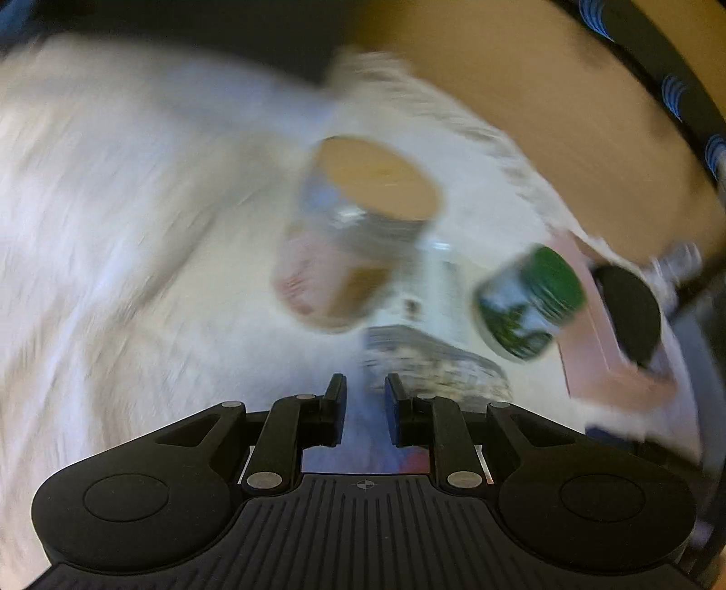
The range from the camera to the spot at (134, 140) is 18.2 centimeters.
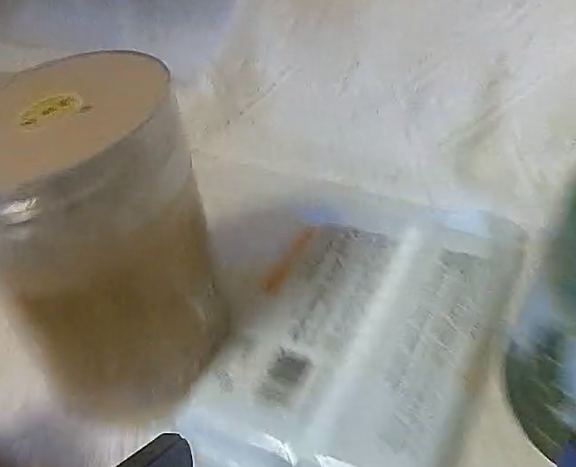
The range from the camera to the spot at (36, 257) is 16.2 centimeters.
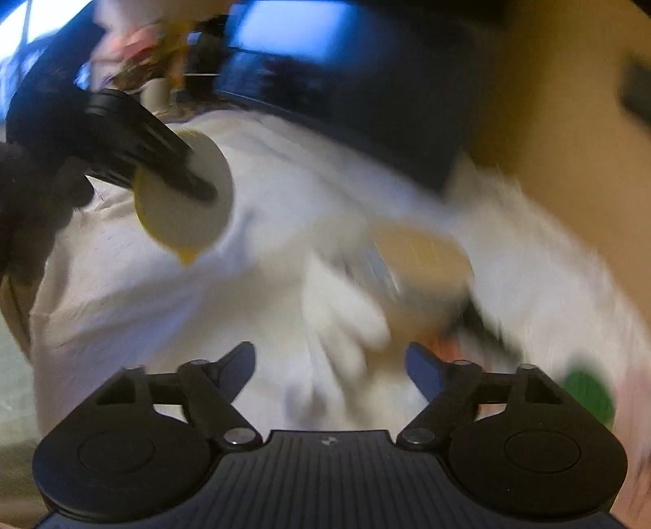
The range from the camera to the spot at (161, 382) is 7.2 centimeters.
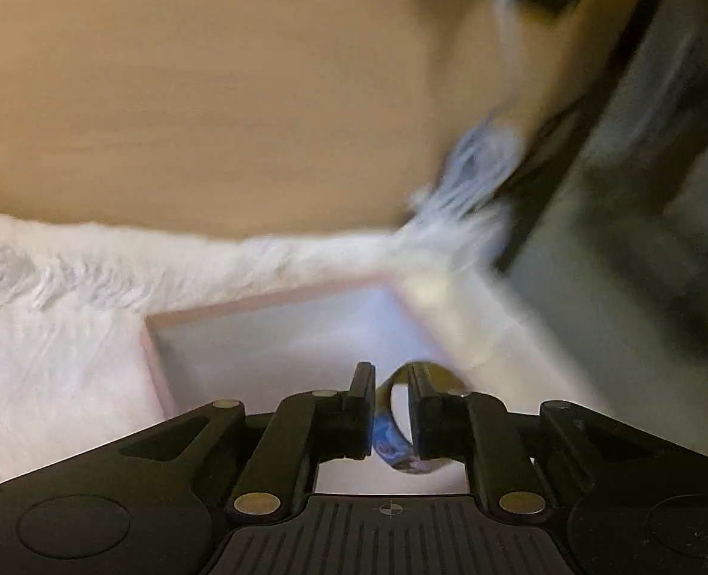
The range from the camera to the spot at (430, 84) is 31.6 centimeters.
